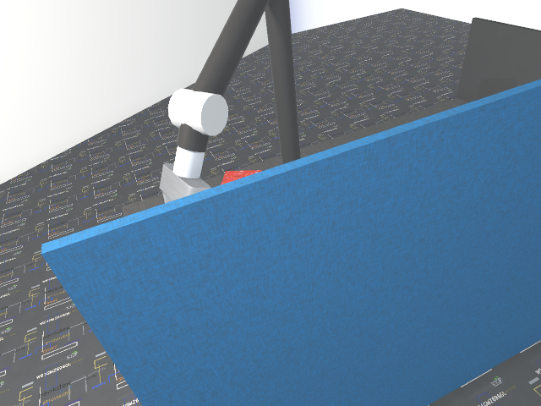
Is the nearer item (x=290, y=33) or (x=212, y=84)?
(x=212, y=84)

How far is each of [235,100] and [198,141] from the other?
334.4 centimetres

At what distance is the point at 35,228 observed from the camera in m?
2.543

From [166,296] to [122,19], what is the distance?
11.964 ft

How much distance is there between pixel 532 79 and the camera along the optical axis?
5.190ft

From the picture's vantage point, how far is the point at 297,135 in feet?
3.533

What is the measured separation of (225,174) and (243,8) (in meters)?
0.887

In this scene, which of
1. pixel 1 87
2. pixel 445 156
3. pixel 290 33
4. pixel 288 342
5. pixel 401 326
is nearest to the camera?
pixel 445 156

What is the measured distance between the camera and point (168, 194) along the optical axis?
0.771 meters

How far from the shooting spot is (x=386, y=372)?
3.608 feet

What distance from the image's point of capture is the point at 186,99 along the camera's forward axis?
69.1 cm

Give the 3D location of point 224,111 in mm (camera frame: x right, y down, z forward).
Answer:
(-87, -173, 719)

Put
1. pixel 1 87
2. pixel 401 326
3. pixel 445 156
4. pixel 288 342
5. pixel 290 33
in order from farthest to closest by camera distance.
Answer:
pixel 1 87 → pixel 401 326 → pixel 290 33 → pixel 288 342 → pixel 445 156

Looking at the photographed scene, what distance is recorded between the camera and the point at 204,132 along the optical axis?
693mm

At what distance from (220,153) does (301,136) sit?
2.243 feet

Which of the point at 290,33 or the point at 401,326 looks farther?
the point at 401,326

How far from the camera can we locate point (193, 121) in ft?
2.246

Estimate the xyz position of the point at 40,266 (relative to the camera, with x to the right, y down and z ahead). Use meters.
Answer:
(-1.355, 0.375, 2.245)

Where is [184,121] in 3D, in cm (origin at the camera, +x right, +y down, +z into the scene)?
(-15.7, -15.0, 70.0)

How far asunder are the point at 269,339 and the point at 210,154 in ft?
8.086

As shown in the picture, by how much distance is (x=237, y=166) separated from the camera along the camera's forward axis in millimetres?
2900

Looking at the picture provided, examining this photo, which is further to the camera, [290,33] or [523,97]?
[290,33]

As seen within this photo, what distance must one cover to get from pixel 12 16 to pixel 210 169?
182.3 cm
